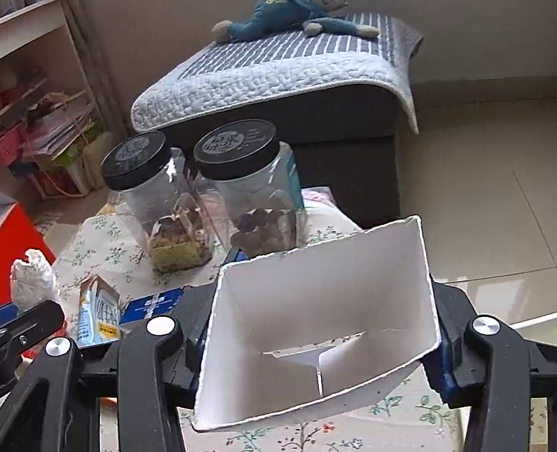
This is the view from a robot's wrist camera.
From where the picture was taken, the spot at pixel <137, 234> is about 44.3 centimeters away.
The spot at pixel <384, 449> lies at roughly 25.6 centimeters from the camera.
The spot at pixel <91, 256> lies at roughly 55.3 centimeters from the camera.
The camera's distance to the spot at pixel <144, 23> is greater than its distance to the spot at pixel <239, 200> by 76.4 centimeters.
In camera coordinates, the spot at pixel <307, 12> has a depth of 78.6 centimeters.
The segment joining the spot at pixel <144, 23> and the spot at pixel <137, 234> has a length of 107.1 centimeters.
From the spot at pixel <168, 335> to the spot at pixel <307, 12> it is 89.9 centimeters.
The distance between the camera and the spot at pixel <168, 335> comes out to 8.3 centimeters.
